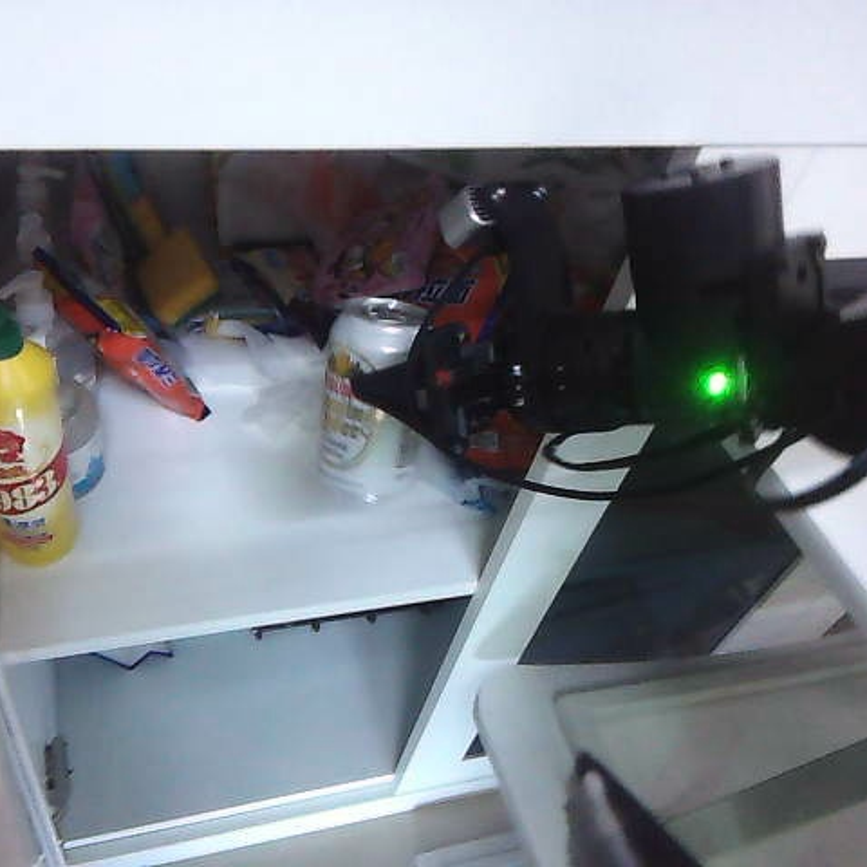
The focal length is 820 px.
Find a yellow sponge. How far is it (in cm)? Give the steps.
Position in the image: (179, 280)
Endpoints: (144, 299), (201, 257)
Apparent span = √((201 - 144)² + (299 - 257)²) = 71 px
Actual span ≈ 7.6 cm
Depth = focal length × actual span / apparent span = 820 × 7.6 / 71 = 87.8 cm
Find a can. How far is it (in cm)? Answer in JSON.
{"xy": [367, 447], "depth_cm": 51.0}
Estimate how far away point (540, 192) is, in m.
0.44
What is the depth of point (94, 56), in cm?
31.8
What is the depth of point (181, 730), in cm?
103.3
